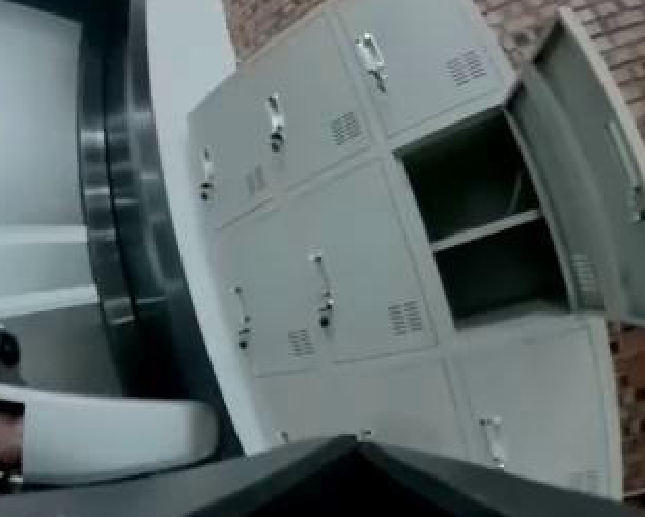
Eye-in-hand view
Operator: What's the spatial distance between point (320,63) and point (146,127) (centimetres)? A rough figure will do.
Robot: It's about 56 cm.
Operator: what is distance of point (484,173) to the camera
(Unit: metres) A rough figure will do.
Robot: Looks like 0.79 m.
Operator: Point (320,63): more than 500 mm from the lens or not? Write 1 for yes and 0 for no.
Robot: 1
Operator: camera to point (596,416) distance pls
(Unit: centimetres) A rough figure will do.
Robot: It's about 43 cm away.
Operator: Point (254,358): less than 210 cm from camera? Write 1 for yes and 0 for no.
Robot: 1
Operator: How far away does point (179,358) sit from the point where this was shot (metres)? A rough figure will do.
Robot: Somewhere near 0.78 m.
